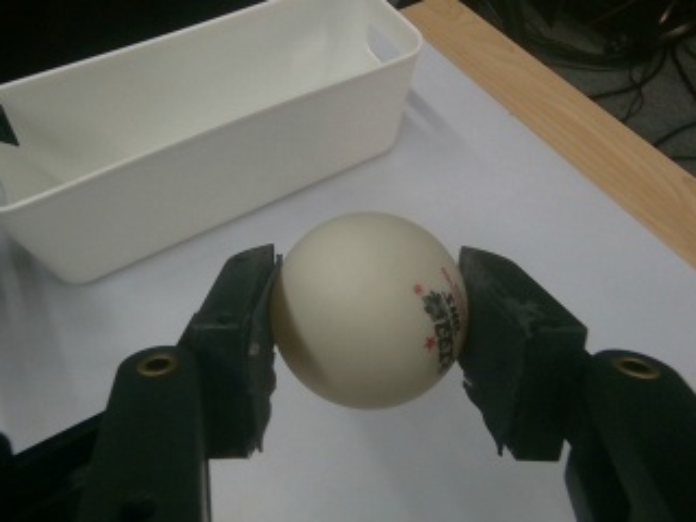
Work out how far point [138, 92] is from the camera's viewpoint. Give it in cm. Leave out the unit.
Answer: 31.1
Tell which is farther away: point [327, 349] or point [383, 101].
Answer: point [383, 101]
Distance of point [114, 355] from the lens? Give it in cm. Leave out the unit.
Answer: 28.2
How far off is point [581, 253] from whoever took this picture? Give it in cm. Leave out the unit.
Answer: 34.0
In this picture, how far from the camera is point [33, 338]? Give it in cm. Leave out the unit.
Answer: 28.4
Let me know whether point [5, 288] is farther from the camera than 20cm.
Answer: yes
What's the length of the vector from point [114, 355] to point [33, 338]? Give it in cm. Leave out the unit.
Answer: 5.5
